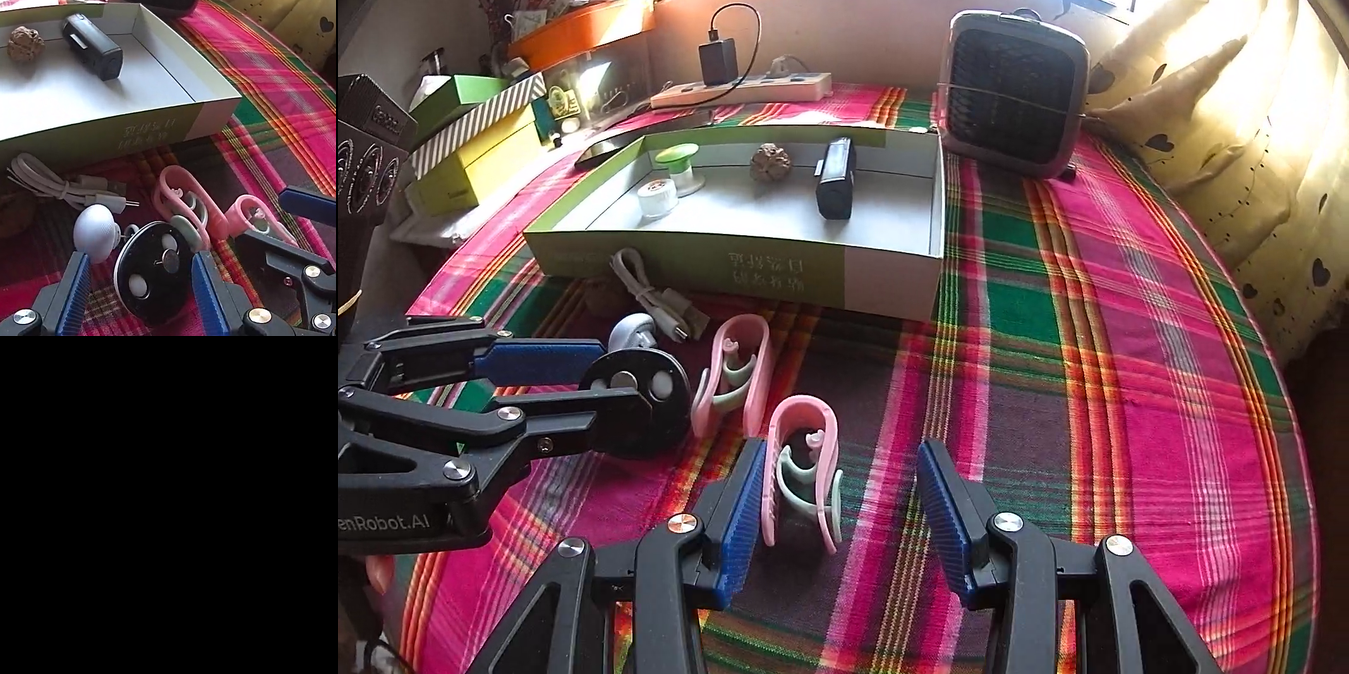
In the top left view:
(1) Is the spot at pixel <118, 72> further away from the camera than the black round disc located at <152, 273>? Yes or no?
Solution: yes
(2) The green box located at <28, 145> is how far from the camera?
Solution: Roughly 12.1cm.
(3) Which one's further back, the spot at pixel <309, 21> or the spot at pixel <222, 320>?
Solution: The spot at pixel <309, 21> is deeper.
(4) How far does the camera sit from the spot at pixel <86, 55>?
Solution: Estimated at 20.6cm.
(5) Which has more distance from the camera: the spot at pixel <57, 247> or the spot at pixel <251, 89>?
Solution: I think the spot at pixel <251, 89>.
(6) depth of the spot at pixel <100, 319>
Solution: The spot at pixel <100, 319> sits about 11.4cm away.
